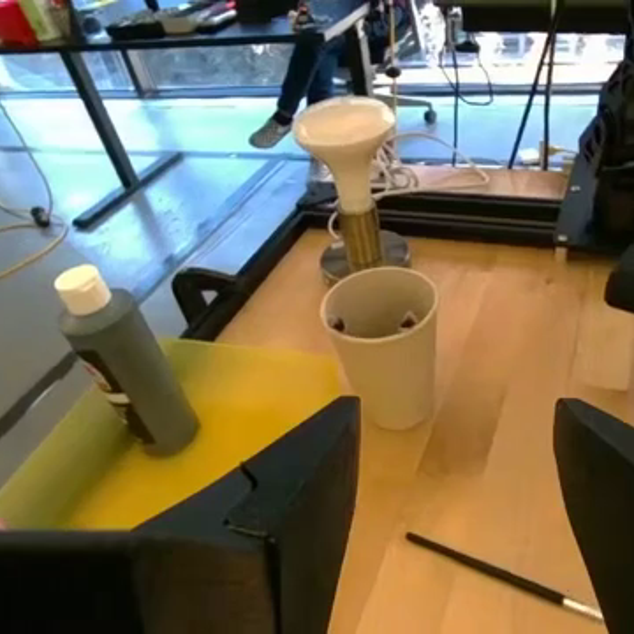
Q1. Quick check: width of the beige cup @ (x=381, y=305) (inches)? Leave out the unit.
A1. 2.7

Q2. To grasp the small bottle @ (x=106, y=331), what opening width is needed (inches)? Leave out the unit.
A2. 1.8

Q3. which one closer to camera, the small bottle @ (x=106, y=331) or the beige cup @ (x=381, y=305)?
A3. small bottle

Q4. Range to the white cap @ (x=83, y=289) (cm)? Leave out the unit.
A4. 36.2

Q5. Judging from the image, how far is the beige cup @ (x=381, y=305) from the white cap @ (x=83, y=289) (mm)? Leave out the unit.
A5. 202

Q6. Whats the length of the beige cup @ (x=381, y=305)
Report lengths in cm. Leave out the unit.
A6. 12.1

